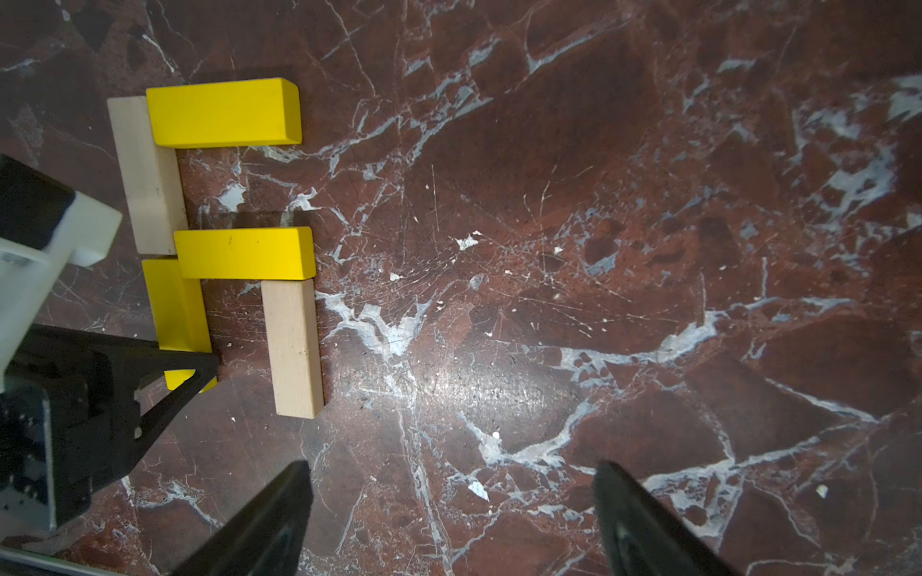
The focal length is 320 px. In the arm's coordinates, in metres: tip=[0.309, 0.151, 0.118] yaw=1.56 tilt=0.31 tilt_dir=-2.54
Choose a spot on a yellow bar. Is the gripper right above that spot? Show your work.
Yellow bar: pixel (177, 303)
Where the gripper would land: (487, 336)
Error right in the image ~ -0.210 m
Error up in the image ~ 0.014 m
Image right, in the arm's axes = (cos(yaw), sin(yaw)) = (cos(1.56), sin(1.56)) = (0.011, 1.000)
Image up, in the arm's axes = (-sin(yaw), cos(yaw)) = (-1.000, 0.011)
Move = error right * image right + error up * image up = -0.210 * (0.011, 1.000) + 0.014 * (-1.000, 0.011) = (-0.016, -0.210) m
New position = tip + move = (0.309, 0.151) + (-0.016, -0.210) = (0.293, -0.059) m
Distance to move = sqrt((-0.016)**2 + (-0.210)**2) = 0.211 m
Lined up (within 0.02 m)? 0.211 >= 0.02, so no
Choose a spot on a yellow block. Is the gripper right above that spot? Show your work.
Yellow block: pixel (248, 113)
Where the gripper would land: (487, 336)
Error right in the image ~ -0.137 m
Error up in the image ~ 0.122 m
Image right, in the arm's axes = (cos(yaw), sin(yaw)) = (cos(1.56), sin(1.56)) = (0.011, 1.000)
Image up, in the arm's axes = (-sin(yaw), cos(yaw)) = (-1.000, 0.011)
Move = error right * image right + error up * image up = -0.137 * (0.011, 1.000) + 0.122 * (-1.000, 0.011) = (-0.124, -0.136) m
New position = tip + move = (0.309, 0.151) + (-0.124, -0.136) = (0.185, 0.015) m
Distance to move = sqrt((-0.124)**2 + (-0.136)**2) = 0.184 m
Lined up (within 0.02 m)? 0.184 >= 0.02, so no
